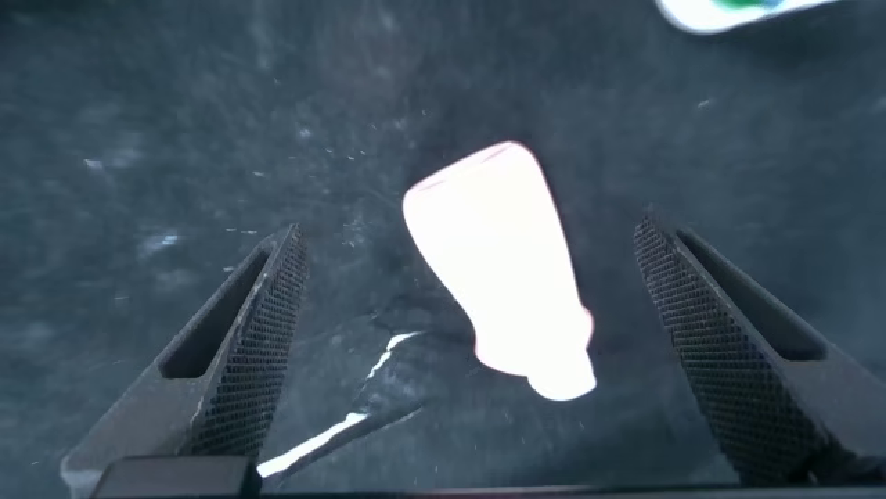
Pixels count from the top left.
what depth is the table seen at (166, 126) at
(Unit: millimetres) 162 mm.
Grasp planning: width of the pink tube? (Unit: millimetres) 48 mm.
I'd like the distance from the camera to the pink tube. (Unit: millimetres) 172 mm.
